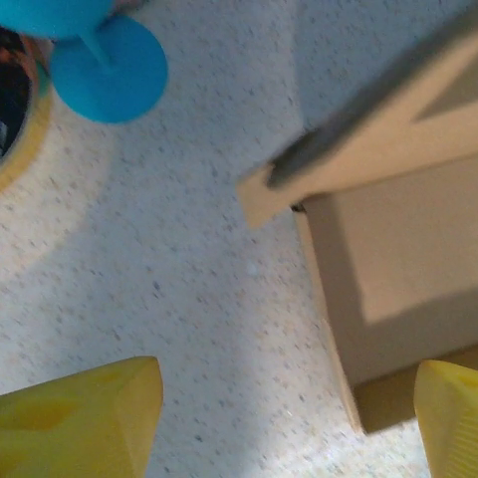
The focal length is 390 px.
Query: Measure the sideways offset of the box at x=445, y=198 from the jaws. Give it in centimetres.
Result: right: 10.6 cm
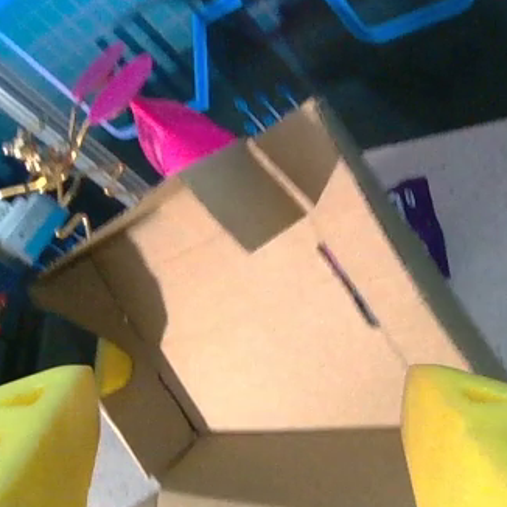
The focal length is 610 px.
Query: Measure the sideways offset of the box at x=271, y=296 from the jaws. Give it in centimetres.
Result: right: 1.2 cm
